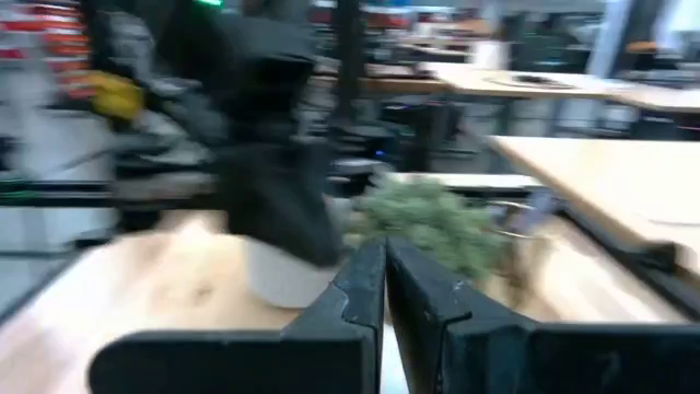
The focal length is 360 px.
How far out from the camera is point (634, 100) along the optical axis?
5.878 feet

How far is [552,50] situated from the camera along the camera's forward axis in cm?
259.4

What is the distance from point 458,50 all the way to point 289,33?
2.430 m

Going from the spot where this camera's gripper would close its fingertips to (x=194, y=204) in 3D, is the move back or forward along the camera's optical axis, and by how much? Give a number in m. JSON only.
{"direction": "forward", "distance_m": 0.088}

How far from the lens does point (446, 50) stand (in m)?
2.303

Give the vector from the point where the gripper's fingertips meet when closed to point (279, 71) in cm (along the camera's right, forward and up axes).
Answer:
(-5.0, 8.9, 8.8)

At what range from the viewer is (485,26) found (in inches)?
100.86

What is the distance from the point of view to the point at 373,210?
0.340m

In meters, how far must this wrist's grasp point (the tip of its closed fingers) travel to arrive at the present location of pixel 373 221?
0.229

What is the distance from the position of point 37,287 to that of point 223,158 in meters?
0.388

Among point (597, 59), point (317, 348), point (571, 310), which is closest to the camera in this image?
point (317, 348)

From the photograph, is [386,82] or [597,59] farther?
[597,59]

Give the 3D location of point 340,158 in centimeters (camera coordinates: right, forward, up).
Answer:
(-0.7, 25.5, 2.8)

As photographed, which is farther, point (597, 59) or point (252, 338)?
point (597, 59)

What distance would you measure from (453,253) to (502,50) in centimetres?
246.0

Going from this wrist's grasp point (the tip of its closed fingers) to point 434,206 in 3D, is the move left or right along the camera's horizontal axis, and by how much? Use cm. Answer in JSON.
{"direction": "right", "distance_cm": 6.5}

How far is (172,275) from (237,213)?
294mm

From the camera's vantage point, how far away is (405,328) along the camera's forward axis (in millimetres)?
87

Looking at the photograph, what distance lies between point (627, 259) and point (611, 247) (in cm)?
3.0

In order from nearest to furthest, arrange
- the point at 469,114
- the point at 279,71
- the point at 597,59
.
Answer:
the point at 279,71
the point at 597,59
the point at 469,114

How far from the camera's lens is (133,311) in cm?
37.5

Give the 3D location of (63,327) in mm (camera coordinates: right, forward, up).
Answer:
(-284, 350, -129)

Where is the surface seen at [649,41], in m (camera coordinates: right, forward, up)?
(2.009, 2.378, 1.051)

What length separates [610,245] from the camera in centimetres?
48.8

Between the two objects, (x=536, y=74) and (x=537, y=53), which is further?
(x=537, y=53)

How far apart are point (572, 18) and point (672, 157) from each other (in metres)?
2.281

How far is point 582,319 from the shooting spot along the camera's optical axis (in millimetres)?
379
